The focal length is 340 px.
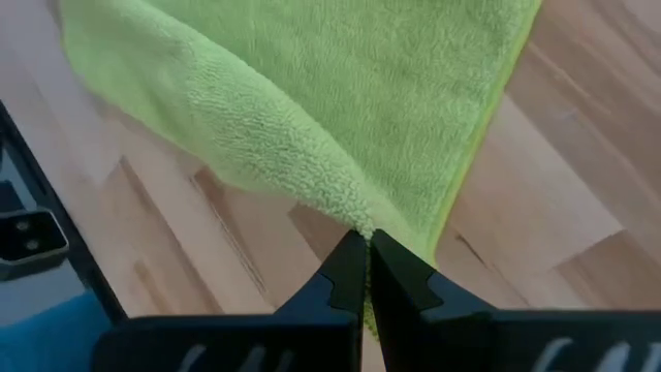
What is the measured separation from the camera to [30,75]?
28.2 cm

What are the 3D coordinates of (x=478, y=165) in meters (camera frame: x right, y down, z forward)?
(0.068, -0.010, 0.159)

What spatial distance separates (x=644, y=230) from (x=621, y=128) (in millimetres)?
44

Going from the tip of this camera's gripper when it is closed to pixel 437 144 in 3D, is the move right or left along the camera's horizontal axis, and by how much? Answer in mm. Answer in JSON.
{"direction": "right", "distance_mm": 39}

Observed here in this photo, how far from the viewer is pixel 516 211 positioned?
0.155m

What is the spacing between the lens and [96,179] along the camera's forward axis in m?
0.265

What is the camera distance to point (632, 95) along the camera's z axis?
135 millimetres

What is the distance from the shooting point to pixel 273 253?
0.686 feet

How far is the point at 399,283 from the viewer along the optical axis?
2.73 inches

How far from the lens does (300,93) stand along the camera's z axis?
186 mm

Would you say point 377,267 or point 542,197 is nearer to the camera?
point 377,267

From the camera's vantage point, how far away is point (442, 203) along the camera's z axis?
16.5cm

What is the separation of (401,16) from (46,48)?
289 mm

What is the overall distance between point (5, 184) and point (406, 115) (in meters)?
0.338

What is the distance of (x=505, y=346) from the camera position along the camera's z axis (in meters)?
0.036

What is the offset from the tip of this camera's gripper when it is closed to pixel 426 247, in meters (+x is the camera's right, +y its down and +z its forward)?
(0.035, 0.012, 0.059)

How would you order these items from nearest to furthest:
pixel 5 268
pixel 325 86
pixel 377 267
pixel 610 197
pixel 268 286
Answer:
pixel 377 267 < pixel 610 197 < pixel 325 86 < pixel 268 286 < pixel 5 268

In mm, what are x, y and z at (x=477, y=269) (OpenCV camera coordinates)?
(70, 41, 165)

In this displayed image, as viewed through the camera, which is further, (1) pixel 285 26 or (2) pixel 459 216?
(1) pixel 285 26

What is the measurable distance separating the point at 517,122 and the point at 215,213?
0.184 meters

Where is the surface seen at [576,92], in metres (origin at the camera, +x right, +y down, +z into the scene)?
(0.103, -0.040, 0.141)

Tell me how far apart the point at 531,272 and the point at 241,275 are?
0.552ft

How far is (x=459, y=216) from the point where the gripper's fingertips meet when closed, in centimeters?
7.6

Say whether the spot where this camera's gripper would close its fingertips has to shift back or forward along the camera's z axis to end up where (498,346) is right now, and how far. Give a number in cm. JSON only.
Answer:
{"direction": "back", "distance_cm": 7.3}

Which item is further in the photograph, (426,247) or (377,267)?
(426,247)

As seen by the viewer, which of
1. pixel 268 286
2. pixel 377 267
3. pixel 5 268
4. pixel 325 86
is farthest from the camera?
pixel 5 268

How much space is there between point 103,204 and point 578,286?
12.55 inches
